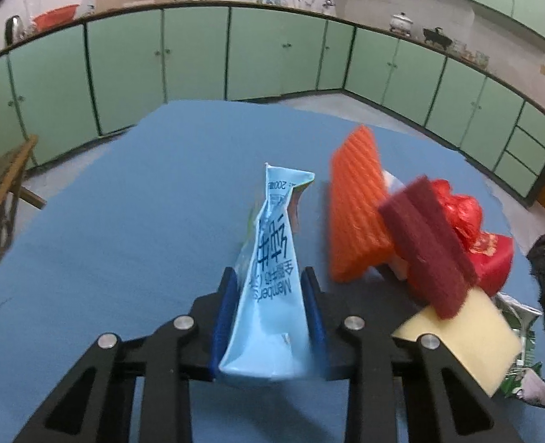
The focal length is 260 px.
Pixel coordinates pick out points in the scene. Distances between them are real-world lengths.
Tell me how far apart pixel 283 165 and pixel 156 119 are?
9.11 inches

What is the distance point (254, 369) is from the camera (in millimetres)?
72

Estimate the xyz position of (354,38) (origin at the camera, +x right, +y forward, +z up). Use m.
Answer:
(0.808, 1.934, 1.768)

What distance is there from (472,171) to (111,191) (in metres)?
0.531

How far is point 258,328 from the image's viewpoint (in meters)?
0.087

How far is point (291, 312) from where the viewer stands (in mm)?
91

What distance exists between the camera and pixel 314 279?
0.105 meters

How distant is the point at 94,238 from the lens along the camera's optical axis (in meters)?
0.183

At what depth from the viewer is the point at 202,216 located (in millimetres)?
217

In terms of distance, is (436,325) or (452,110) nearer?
(436,325)

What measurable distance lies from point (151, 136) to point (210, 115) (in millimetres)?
105

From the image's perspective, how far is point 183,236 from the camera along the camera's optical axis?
0.652 feet

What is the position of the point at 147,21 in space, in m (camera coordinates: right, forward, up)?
(-0.678, 0.948, 1.080)

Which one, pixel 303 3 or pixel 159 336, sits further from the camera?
pixel 303 3

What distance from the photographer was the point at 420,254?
0.406ft

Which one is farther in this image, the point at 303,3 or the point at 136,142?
the point at 303,3

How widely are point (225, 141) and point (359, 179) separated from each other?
0.651 feet

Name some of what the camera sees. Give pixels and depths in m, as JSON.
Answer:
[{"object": "light-blue milk pouch", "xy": [272, 270], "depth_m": 0.104}, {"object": "blue table", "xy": [109, 206], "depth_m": 0.212}]
